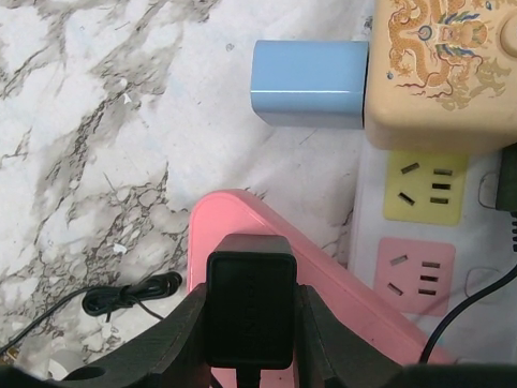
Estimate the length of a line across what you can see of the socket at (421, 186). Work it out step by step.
Actual span: about 3.4 cm
Edges: (387, 183), (463, 191)
Apparent span = sqrt((463 - 387)^2 + (191 - 183)^2) = 76 px
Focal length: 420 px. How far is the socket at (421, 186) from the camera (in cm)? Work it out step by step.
Depth = focal length * actual span / apparent span = 420 * 3.4 / 76 = 18.8 cm
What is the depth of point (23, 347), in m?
0.266
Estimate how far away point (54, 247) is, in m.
0.255
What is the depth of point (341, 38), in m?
0.216
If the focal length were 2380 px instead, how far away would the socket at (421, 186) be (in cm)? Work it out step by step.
Depth = focal length * actual span / apparent span = 2380 * 3.4 / 76 = 106.5 cm
